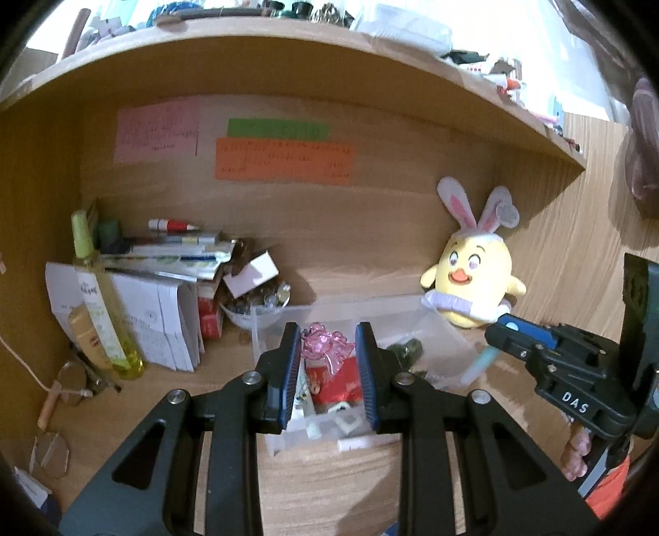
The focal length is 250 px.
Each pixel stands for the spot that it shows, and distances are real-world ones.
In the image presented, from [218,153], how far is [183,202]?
0.091 metres

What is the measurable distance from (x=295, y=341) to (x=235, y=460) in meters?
0.062

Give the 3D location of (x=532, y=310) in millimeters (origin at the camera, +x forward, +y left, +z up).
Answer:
(353, -379, -82)

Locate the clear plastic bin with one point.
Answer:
(437, 326)

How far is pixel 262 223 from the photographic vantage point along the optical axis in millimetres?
381

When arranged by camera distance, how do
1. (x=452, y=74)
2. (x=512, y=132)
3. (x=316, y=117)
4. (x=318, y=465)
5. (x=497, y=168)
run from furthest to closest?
(x=497, y=168) → (x=316, y=117) → (x=512, y=132) → (x=318, y=465) → (x=452, y=74)

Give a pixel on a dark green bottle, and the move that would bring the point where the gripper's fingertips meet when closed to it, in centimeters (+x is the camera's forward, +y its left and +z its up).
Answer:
[406,351], offset (16.1, -9.6, -7.0)

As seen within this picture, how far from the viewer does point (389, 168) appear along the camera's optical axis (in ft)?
1.281

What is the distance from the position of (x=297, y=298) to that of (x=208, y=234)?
19.7cm

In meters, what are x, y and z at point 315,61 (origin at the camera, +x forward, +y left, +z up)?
(0.156, 0.011, 0.165)

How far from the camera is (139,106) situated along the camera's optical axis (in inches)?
9.34

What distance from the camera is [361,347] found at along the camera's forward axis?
10.2cm

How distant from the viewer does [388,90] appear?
0.217 m

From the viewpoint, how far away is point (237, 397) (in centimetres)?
6.6

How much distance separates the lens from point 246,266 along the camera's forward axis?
1.076ft

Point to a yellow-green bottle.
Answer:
[103, 313]

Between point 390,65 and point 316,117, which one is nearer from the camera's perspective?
point 390,65

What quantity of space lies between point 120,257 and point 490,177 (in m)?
0.660

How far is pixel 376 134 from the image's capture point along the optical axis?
35.8cm

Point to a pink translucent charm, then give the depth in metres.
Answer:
(325, 345), 0.132 metres

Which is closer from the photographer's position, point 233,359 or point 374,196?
point 233,359
